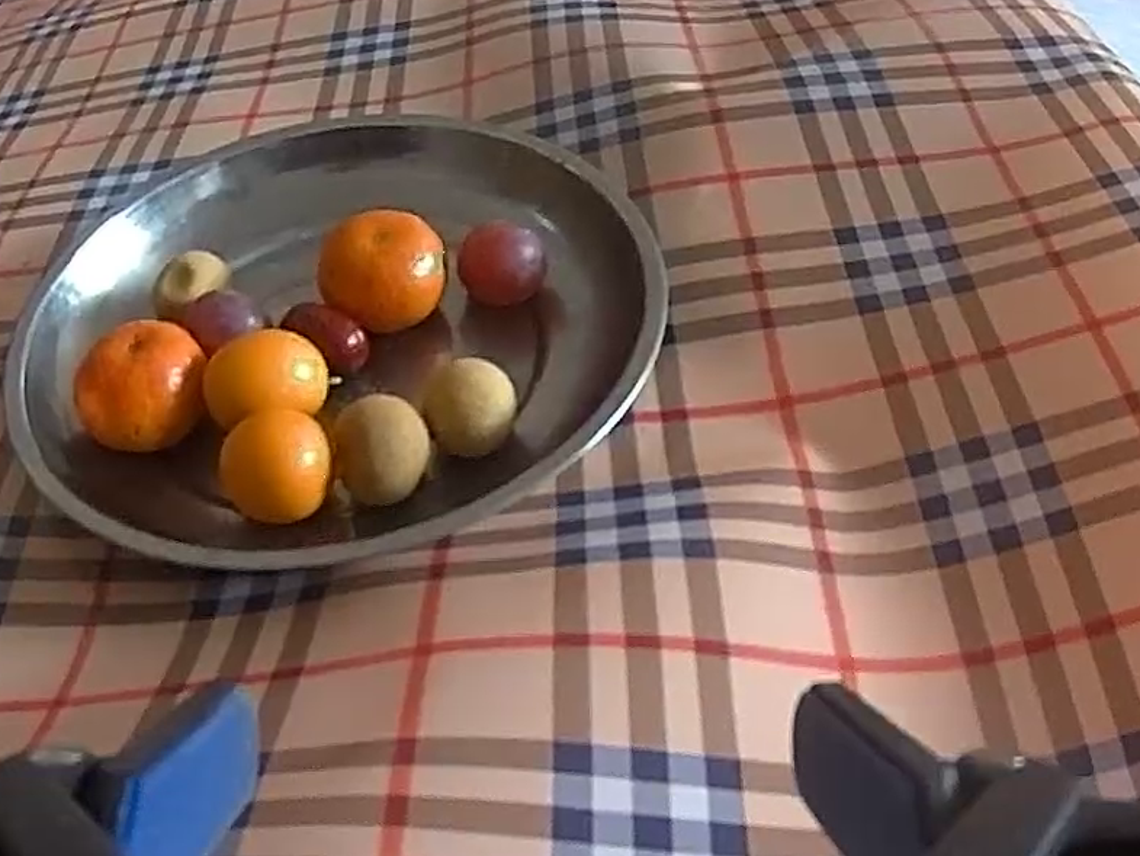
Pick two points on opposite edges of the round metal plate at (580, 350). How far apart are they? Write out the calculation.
Physical span ≈ 20.7 cm
Opposite edges: (6, 411), (663, 274)
Span in pixels = √((663 - 6)² + (411 - 274)²) = 671 px
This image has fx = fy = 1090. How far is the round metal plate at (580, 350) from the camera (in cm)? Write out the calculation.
Distance from the camera = focal length · physical span / span in pixels = 1090 · 20.7 / 671 = 33.6 cm
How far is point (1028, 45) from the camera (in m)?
0.399
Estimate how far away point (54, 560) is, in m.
0.295
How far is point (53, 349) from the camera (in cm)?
33.6
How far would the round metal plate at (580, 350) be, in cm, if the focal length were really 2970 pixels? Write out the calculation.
Distance from the camera = focal length · physical span / span in pixels = 2970 · 20.7 / 671 = 91.6 cm
